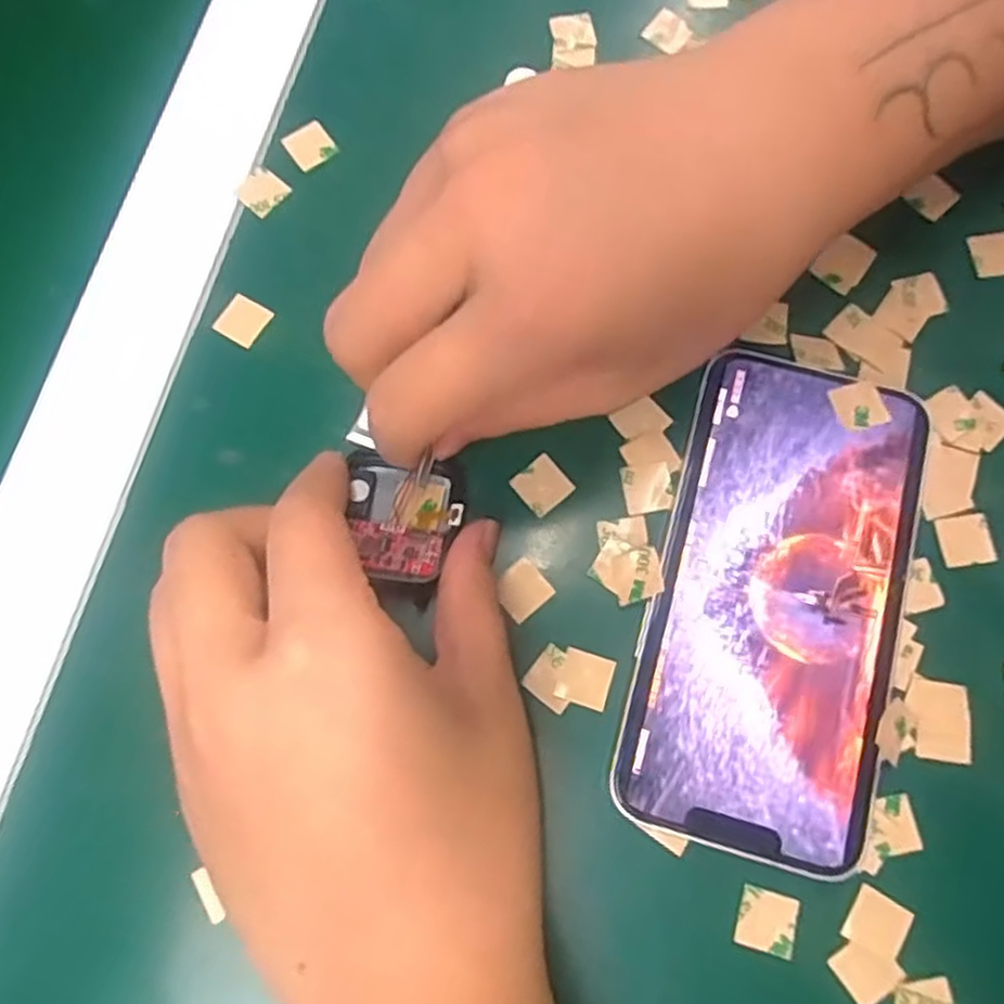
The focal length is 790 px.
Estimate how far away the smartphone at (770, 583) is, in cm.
23.6
